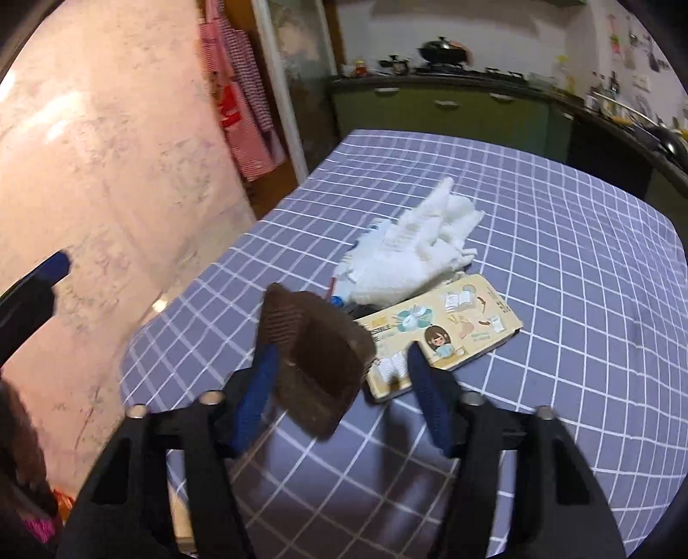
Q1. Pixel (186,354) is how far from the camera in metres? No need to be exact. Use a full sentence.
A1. Along the camera's viewing axis, pixel (186,354) is 0.20 meters out.

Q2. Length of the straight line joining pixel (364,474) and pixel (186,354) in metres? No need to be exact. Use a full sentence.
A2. The distance from pixel (364,474) to pixel (186,354) is 0.17 meters.

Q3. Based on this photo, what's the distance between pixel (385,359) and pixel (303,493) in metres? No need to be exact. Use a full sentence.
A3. Taking depth into account, pixel (385,359) and pixel (303,493) are 0.10 meters apart.

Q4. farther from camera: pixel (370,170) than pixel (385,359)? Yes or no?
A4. Yes.

